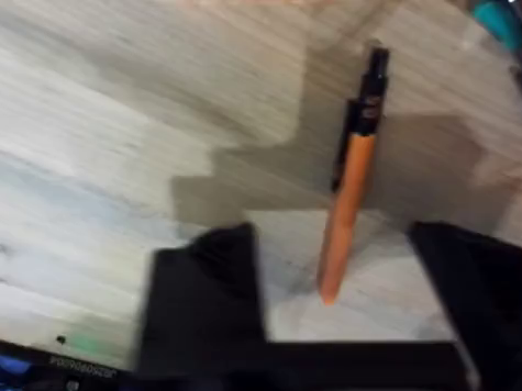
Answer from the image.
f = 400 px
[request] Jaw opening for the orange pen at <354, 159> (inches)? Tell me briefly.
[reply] The span of the orange pen at <354, 159> from edge to edge is 0.6 in.
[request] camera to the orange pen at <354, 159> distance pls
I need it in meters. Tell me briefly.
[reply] The orange pen at <354, 159> is at a depth of 0.171 m.
